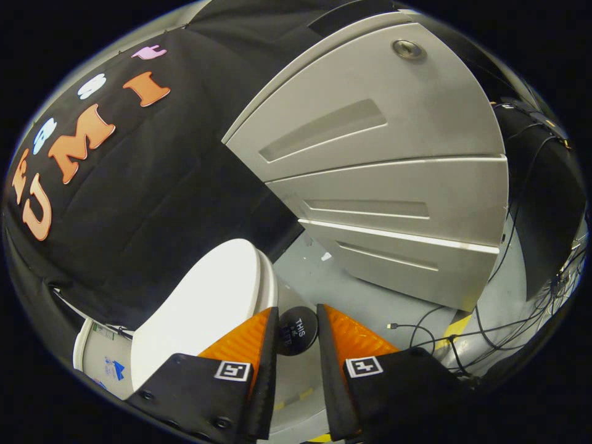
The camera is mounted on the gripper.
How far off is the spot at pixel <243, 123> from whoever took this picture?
25.5 centimeters
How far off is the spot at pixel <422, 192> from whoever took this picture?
16.3 centimeters
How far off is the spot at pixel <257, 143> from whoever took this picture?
28.4 centimeters
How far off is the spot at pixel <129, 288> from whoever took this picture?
79.3 centimeters
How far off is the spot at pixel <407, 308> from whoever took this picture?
37.3 centimeters
